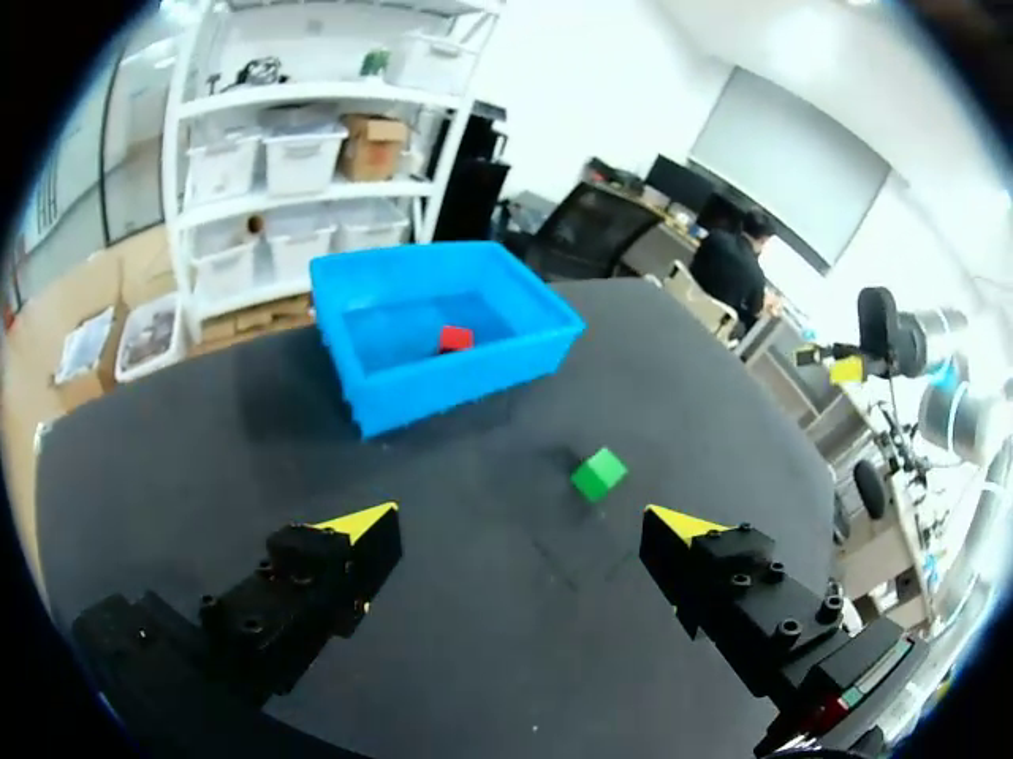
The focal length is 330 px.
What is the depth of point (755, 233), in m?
1.39
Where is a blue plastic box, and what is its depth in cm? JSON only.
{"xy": [385, 301], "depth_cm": 33.8}
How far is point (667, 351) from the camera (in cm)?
52.1
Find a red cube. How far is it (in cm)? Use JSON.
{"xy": [455, 339], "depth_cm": 30.1}
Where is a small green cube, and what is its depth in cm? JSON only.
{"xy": [603, 470], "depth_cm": 26.5}
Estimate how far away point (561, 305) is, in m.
0.33
